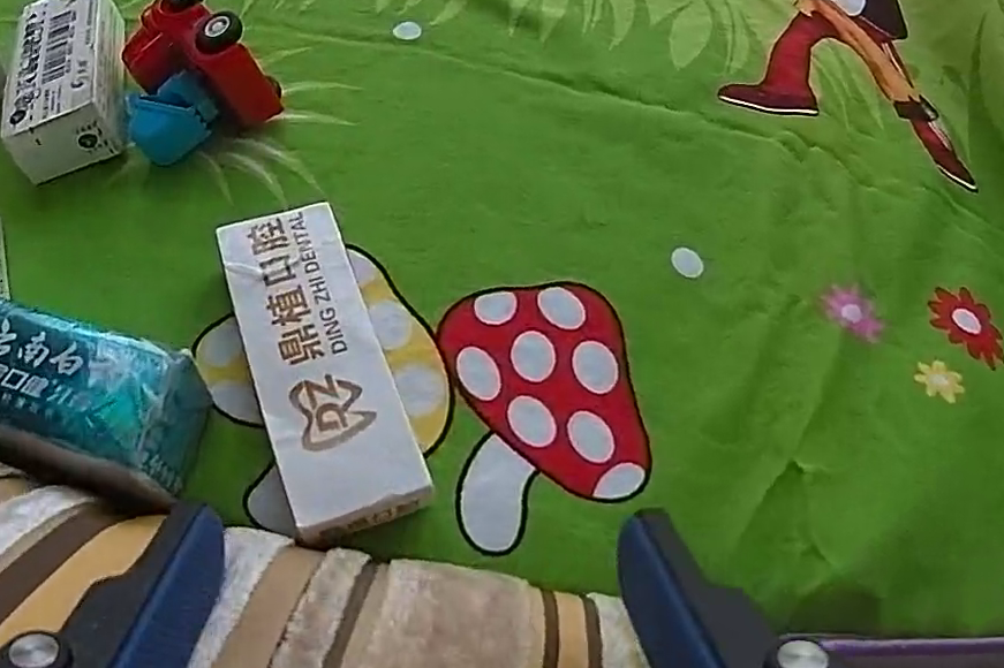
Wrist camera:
To tow the dental box at <319, 371> further from the centre of the photo, which side of it should the rope be tied to, right or left?
a: right
b: left
Answer:
b: left
If the image were mistakenly rotated 180 degrees, which side of centre would the dental box at <319, 371> land on, right or left?
a: right
b: left
Answer:
a: right
